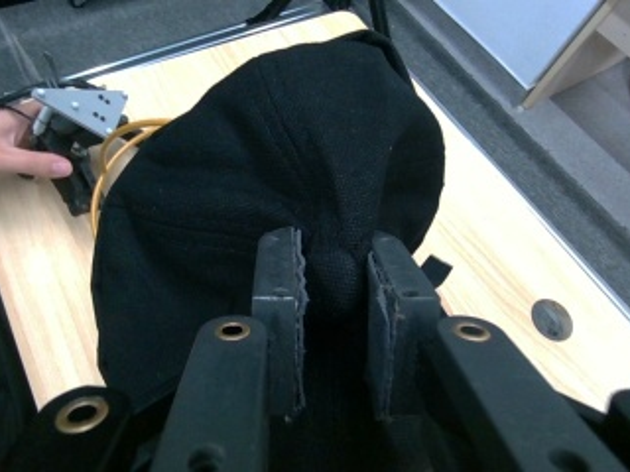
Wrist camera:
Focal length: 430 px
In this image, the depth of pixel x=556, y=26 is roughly 1.3m.
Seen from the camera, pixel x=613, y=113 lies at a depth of 1.6m.
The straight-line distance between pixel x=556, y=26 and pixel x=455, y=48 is 0.4m.
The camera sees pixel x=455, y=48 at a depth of 1.6m.
